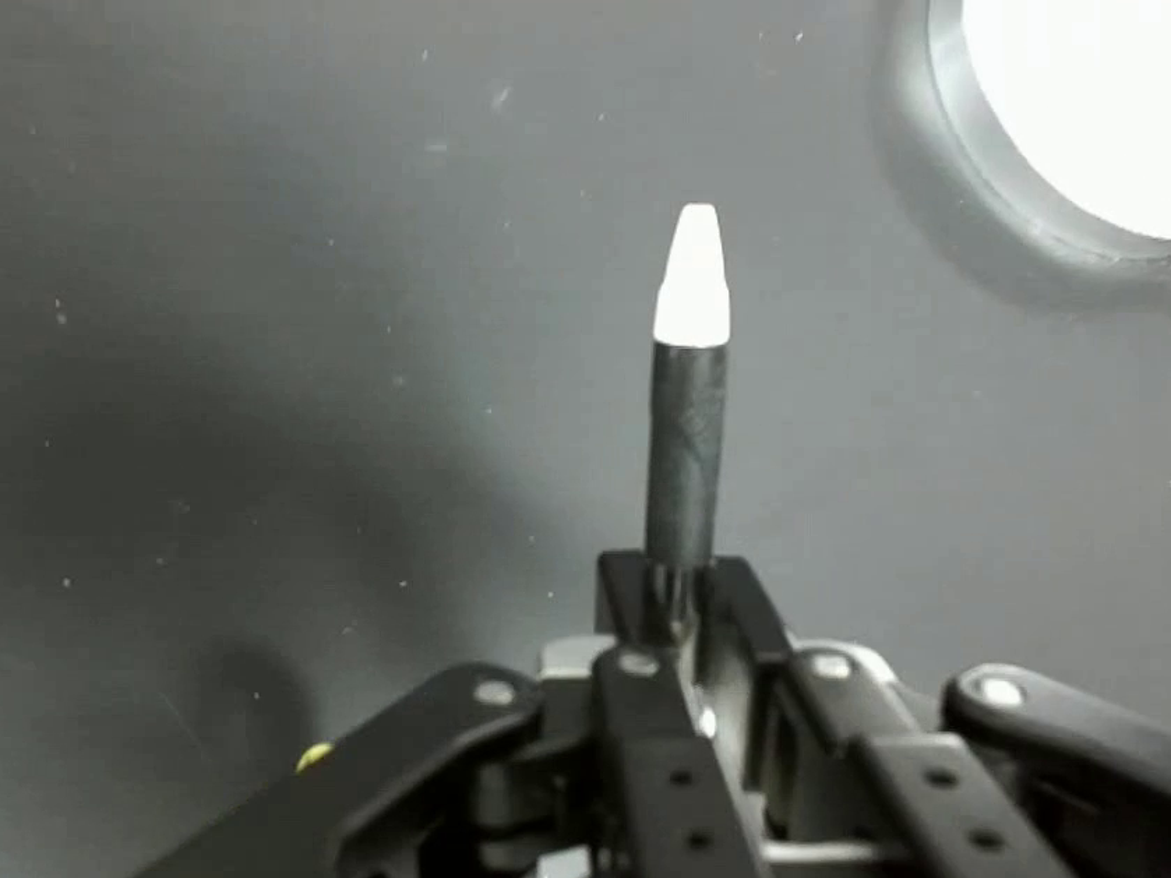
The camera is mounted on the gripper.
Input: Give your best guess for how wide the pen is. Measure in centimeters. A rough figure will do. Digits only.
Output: 1
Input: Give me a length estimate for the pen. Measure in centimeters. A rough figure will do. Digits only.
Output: 7
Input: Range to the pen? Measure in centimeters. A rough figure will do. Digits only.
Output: 16
